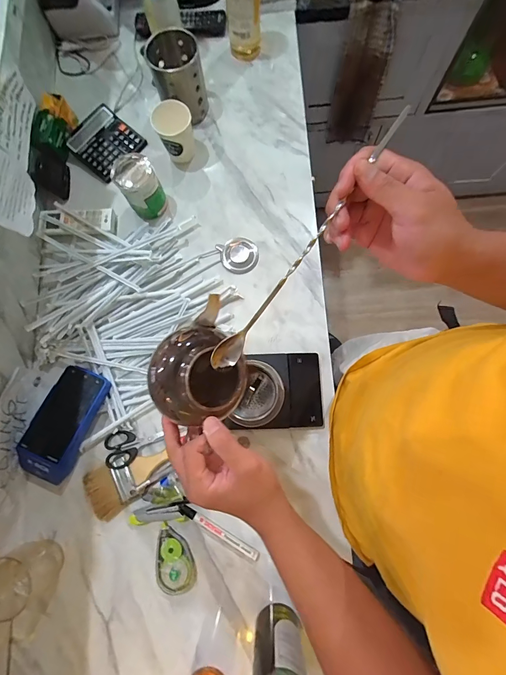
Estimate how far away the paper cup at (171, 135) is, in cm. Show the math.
Opposite edges: (159, 103), (192, 159)
Physical size ≈ 13.1 cm
Size in pixels = √((192 − 159)² + (159 − 103)²) = 65 px
Focal length ≈ 330 px
Distance = focal length × physical size ÷ size in pixels = 330 × 13.1 ÷ 65 = 66.5 cm
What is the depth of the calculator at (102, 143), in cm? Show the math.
Opposite edges: (95, 108), (140, 152)
Physical size ≈ 13.4 cm
Size in pixels = √((140 − 95)² + (152 − 108)²) = 63 px
Distance = focal length × physical size ÷ size in pixels = 330 × 13.4 ÷ 63 = 70.2 cm
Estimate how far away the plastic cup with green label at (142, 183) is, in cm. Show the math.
Opposite edges: (119, 157), (162, 214)
Physical size ≈ 13.8 cm
Size in pixels = √((162 − 119)² + (214 − 157)²) = 71 px
Distance = focal length × physical size ÷ size in pixels = 330 × 13.8 ÷ 71 = 64.1 cm
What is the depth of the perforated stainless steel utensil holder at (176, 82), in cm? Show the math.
Opposite edges: (164, 30), (193, 125)
Physical size ≈ 20.2 cm
Size in pixels = √((193 − 164)² + (125 − 30)²) = 99 px
Distance = focal length × physical size ÷ size in pixels = 330 × 20.2 ÷ 99 = 67.3 cm
